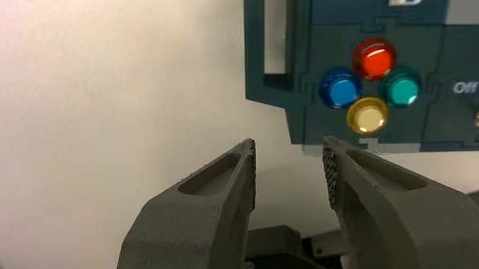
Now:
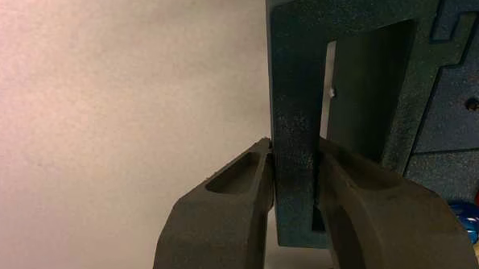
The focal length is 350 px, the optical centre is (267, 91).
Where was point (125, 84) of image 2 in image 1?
[162, 33]
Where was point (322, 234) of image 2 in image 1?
[269, 89]
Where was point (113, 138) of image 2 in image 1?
[146, 75]
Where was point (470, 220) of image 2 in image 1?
[350, 78]
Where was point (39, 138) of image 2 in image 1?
[99, 71]
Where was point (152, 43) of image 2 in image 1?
[182, 5]
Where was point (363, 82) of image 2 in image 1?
[290, 2]
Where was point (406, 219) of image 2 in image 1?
on the gripper
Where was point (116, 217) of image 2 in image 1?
[133, 153]
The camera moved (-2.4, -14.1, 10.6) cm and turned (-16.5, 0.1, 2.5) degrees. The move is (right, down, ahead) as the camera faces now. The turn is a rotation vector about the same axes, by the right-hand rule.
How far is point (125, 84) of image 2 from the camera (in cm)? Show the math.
Match in image 1: (162, 33)
Lens distortion: small
Without the rotation = (162, 33) rotated by (16.5, -0.1, -2.5) degrees = (146, -74)
Disparity in y = -74 - 84 = -158 px
Pixels from centre = -74 - 91 = -165 px
Depth = (focal length × move down - pixels from centre × move ahead) / disparity = (350 × (-14.1) - (-165) × 10.6) / (-158) = (-4935 - (-1749)) / (-158) = -3186 / (-158) = 20.2 cm
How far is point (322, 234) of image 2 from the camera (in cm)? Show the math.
Match in image 1: (269, 89)
Lens distortion: small
Without the rotation = (269, 89) rotated by (16.5, -0.1, -2.5) degrees = (266, -15)
Disparity in y = -15 - 234 = -249 px
Pixels from centre = -15 - 91 = -106 px
Depth = (focal length × move down - pixels from centre × move ahead) / disparity = (350 × (-14.1) - (-106) × 10.6) / (-249) = (-4935 - (-1123.6)) / (-249) = -3811.4 / (-249) = 15.3 cm
